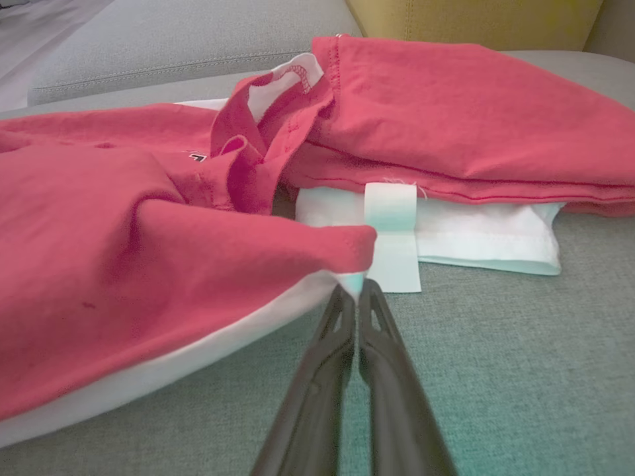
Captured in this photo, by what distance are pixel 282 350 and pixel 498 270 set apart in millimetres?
108

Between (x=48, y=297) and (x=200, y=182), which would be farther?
(x=200, y=182)

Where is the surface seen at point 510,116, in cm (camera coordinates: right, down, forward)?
(11.2, -7.1, 18.3)

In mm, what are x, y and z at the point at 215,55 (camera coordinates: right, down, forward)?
(-150, -270, 519)

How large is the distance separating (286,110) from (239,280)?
12.7 cm

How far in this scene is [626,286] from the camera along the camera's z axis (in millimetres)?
137

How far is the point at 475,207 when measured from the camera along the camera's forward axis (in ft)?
0.550

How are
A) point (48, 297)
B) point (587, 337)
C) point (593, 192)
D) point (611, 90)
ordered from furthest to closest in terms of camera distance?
point (611, 90) → point (593, 192) → point (587, 337) → point (48, 297)

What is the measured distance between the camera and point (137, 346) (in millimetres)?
107

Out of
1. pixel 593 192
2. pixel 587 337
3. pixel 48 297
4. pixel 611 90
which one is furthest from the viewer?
pixel 611 90

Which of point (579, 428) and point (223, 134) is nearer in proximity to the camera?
point (579, 428)

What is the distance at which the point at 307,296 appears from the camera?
4.13 inches

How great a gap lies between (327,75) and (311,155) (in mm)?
64

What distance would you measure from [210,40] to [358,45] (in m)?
0.405

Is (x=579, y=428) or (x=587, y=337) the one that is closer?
(x=579, y=428)

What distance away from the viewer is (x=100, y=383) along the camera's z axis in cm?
10.7

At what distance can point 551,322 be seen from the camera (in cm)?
13.1

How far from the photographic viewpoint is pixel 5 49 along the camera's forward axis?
1.983m

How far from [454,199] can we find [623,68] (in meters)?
0.332

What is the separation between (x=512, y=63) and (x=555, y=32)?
0.380 metres

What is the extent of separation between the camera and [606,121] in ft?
0.573

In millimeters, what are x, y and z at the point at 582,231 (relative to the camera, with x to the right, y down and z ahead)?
(141, -4, 159)

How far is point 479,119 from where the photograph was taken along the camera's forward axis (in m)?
0.183
